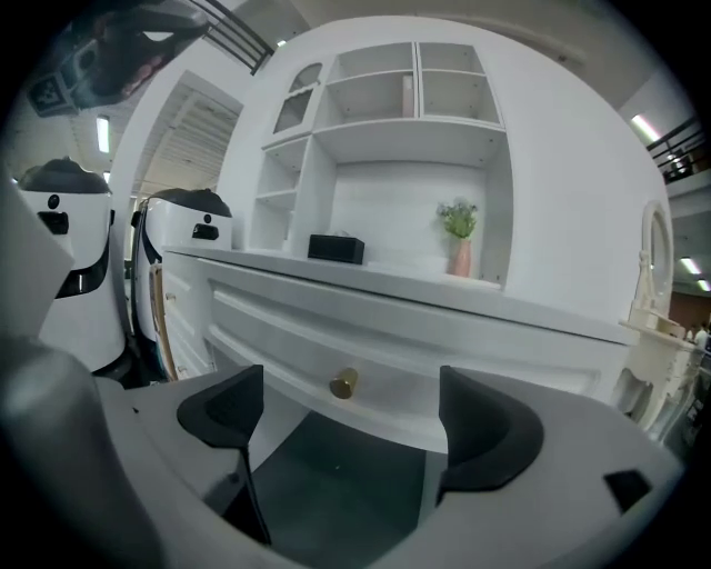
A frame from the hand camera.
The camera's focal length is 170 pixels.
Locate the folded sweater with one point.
I can't find the folded sweater in this picture.
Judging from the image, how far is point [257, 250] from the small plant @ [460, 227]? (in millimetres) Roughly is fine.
I get 808 mm.
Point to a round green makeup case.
I can't see the round green makeup case here.
